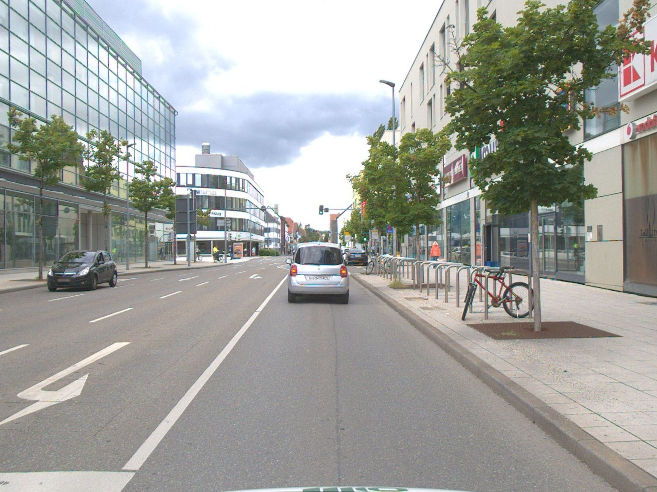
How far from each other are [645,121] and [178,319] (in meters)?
12.3

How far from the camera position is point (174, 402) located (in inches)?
255

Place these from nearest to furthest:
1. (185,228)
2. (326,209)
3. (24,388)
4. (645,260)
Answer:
(24,388) → (645,260) → (185,228) → (326,209)

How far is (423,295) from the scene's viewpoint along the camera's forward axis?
18.8 metres

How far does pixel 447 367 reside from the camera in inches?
341

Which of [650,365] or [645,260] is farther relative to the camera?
[645,260]

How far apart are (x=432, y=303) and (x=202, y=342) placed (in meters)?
7.81

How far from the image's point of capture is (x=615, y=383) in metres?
6.92

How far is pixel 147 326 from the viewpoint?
42.3 feet

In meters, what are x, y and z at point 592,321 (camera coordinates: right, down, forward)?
(4.80, 1.31, 12.10)

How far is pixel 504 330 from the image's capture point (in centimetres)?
1103

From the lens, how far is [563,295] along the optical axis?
60.1ft

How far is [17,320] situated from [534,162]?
11.5 metres

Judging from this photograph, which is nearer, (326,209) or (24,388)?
(24,388)

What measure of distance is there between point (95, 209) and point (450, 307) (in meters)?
39.4

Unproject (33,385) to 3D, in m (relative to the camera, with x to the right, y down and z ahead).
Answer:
(-3.31, 1.49, 7.40)

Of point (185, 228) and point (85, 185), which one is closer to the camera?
point (85, 185)

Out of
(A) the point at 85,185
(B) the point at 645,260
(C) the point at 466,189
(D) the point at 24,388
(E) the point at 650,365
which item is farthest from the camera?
(A) the point at 85,185

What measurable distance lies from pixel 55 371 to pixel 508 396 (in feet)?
18.0

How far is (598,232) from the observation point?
64.5 feet

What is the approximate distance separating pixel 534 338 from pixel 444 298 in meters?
7.61

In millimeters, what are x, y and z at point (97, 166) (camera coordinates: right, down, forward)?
(-13738, -4516, 39183)

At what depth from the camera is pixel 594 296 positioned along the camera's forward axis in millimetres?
17041
